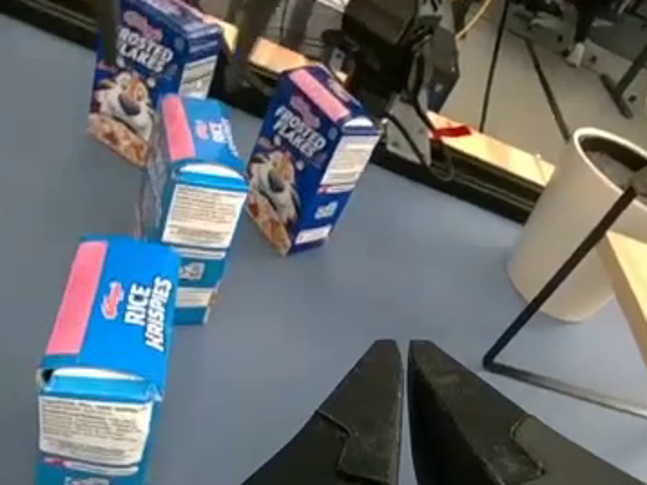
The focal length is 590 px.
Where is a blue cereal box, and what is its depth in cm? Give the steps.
Location: (106, 355)
Edges: (44, 359), (166, 374)
Span in the image = √((166 − 44)² + (374 − 359)²) = 123 px
Real span ≈ 3.9 cm
Distance = focal length × real span / span in the image = 590 × 3.9 / 123 = 18.7 cm
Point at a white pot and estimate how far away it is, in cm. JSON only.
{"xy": [582, 192], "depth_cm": 47.6}
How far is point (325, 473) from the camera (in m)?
0.061
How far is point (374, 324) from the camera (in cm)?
44.5
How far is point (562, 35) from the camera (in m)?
4.254
